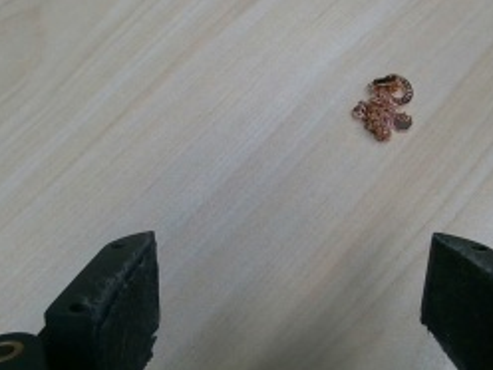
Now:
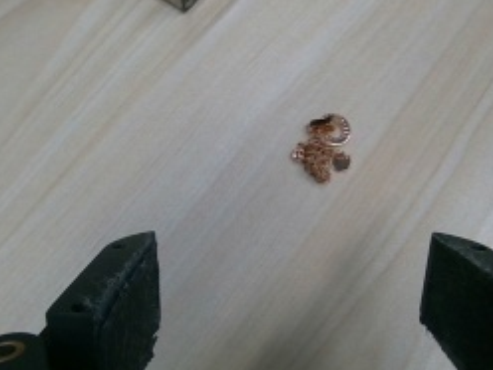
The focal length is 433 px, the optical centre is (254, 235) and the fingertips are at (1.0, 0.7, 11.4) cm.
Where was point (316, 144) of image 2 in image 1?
[378, 102]
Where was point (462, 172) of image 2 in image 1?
out of view
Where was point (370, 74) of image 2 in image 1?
[435, 40]
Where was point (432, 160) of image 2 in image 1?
out of view
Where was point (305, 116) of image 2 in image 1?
[367, 76]
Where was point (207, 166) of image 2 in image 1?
[266, 118]
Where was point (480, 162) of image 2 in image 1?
out of view
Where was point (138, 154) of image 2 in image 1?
[196, 101]
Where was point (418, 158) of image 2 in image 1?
[480, 124]
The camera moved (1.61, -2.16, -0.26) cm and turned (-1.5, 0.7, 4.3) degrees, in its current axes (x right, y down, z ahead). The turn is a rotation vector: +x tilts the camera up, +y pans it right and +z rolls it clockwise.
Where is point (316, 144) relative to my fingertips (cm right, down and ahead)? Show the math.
Match in image 1: (378, 102)
Lens distortion: small
With the camera's turn undone = (378, 102) rotated by (1.5, -0.7, -4.3) degrees = (363, 81)
Shift in y = 81 - 144 = -63 px
Pixels from centre = 81 - 235 = -154 px
Depth = (focal length * move down - pixels from centre * move ahead) / shift = (433 * (-2.16) - (-154) * (-0.26)) / (-63) = (-935.28 - 40.04) / (-63) = -975.32 / (-63) = 15.5 cm
Right of the camera = (x - centre x) * depth / focal length = (316 - 254) * 15.5 / 433 = 2.2 cm
Down from the camera = (y - centre y) * depth / focal length = (144 - 235) * 15.5 / 433 = -3.3 cm
From the fingertips = (right, down, depth) - fingertips = (2.2, -3.3, 15.5) - (1.0, 0.7, 11.4) = (1.2, -4.0, 4.1) cm
Is that point where the fingertips would close? no
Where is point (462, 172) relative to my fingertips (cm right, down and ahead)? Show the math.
Match in image 1: out of view, so can't triangulate
Depth by eye ≈ 15.2 cm
Right of the camera = (x - centre x) * depth / focal length = (462 - 254) * 15.2 / 433 = 7.3 cm
Down from the camera = (y - centre y) * depth / focal length = (172 - 235) * 15.2 / 433 = -2.2 cm
From the fingertips = (right, down, depth) - fingertips = (7.3, -2.2, 15.2) - (1.0, 0.7, 11.4) = (6.3, -2.9, 3.8) cm
Is that point where the fingertips would close? no
